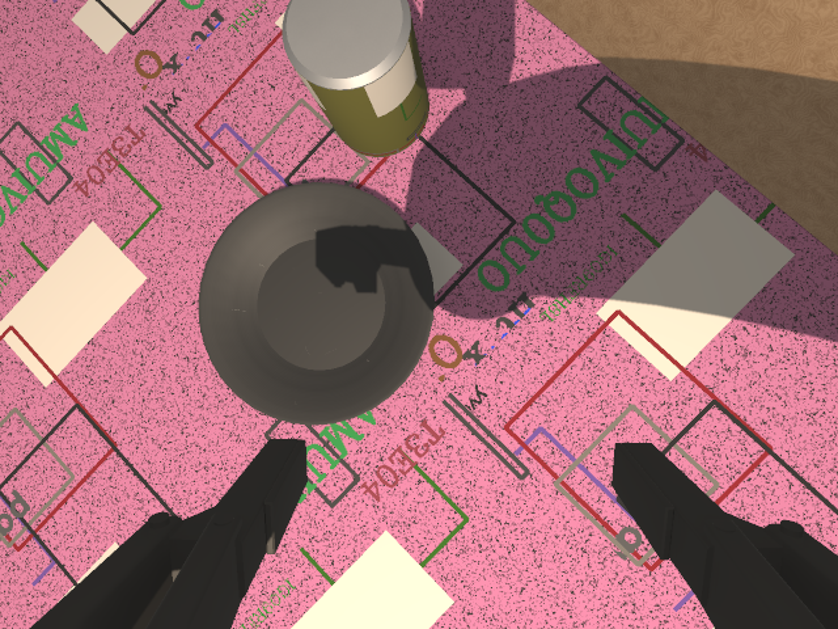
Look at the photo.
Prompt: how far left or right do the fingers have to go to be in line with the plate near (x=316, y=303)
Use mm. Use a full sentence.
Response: Laterally, the plate near (x=316, y=303) lies away from the gripper tips by 94 mm to the left.

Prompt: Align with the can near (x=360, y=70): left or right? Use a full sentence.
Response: From the hand's current position, the can near (x=360, y=70) is to the left.

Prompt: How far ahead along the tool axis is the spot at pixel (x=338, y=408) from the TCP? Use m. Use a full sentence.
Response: To be level with the spot at pixel (x=338, y=408), the gripper must still advance 0.188 m.

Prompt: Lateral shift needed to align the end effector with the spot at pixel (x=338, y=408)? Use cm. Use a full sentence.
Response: Taken left-right from the claw, the spot at pixel (x=338, y=408) is located 7.4 cm to the left.

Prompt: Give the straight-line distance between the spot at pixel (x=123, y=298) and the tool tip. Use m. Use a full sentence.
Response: The spot at pixel (x=123, y=298) sits 0.350 m from the gripper's fingertips.

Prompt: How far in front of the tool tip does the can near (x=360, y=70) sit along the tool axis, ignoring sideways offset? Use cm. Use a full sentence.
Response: Ignoring sideways offset, the can near (x=360, y=70) is ahead of the fingertips along the approach axis by 14.8 cm.

